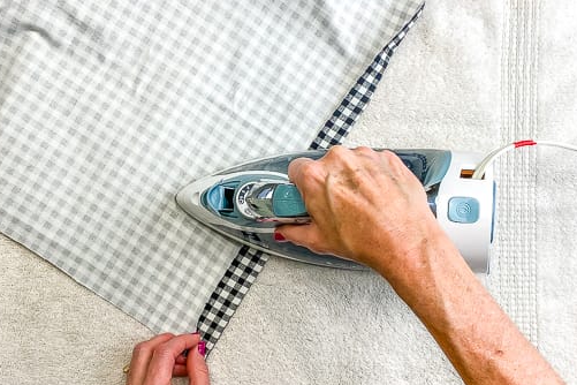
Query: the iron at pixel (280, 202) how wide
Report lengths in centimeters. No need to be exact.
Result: 11 centimeters
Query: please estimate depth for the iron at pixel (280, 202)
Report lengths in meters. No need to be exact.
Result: 0.89 meters
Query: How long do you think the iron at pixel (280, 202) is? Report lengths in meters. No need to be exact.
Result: 0.29 meters
